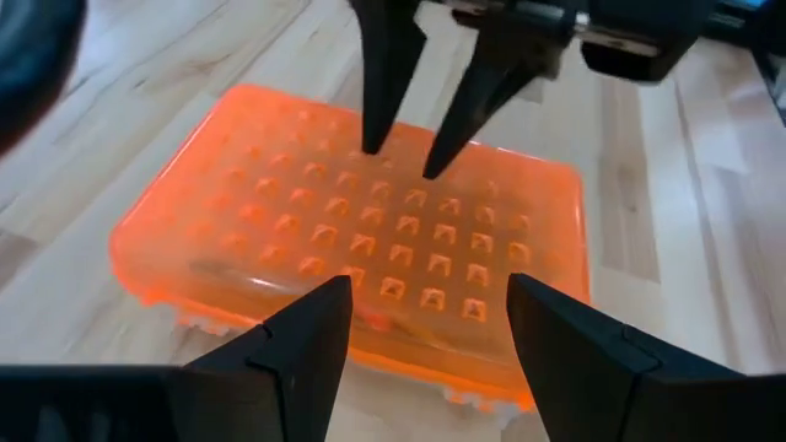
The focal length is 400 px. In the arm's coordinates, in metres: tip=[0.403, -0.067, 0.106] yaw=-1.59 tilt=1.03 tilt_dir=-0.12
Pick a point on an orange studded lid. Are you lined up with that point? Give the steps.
Orange studded lid: pixel (367, 221)
Where the gripper would land if lowered straight down: (381, 402)
Offset right in the picture ≈ -0.015 m
Offset up in the picture ≈ 0.068 m
Picture right, in the arm's axes = (cos(yaw), sin(yaw)) = (cos(-1.59), sin(-1.59)) = (-0.019, -1.000)
Picture up, in the arm's axes = (-sin(yaw), cos(yaw)) = (1.000, -0.019)
Move = offset right × picture right + offset up × picture up = -0.015 × (-0.019, -1.000) + 0.068 × (1.000, -0.019) = (0.068, 0.014) m
Target = tip + move = (0.403, -0.067) + (0.068, 0.014) = (0.471, -0.053) m
Length of the move = √(0.068² + 0.014²) = 0.069 m
Lined up (within 0.02 m)? 0.069 ≥ 0.02, so no
